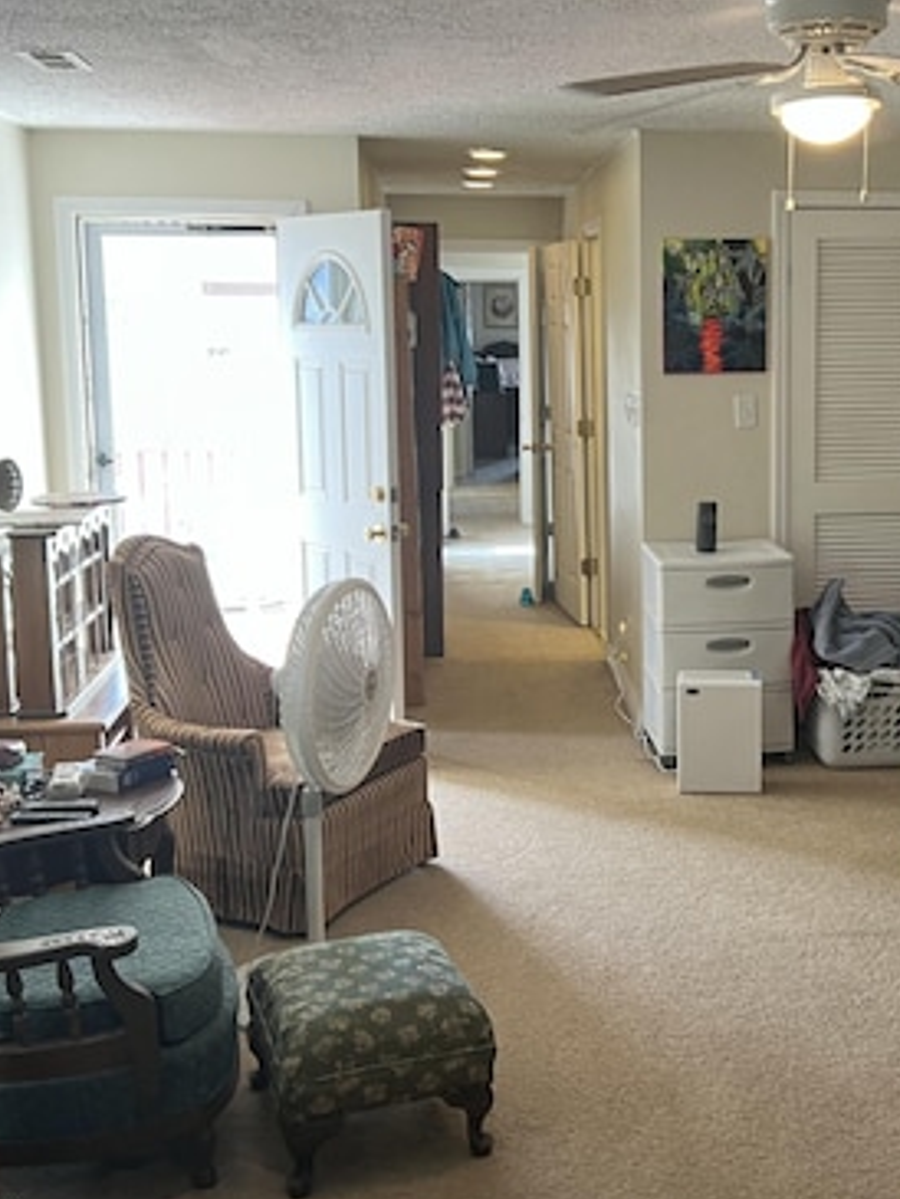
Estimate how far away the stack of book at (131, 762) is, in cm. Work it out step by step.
Edges: (85, 777), (177, 753)
Actual size ~ 21.9 cm
Size in pixels = sqrt((177 - 85)**2 + (777 - 753)**2) = 95 px
Focal length ~ 1560 px
Distance = focal length * actual size / size in pixels = 1560 * 21.9 / 95 = 359.6 cm
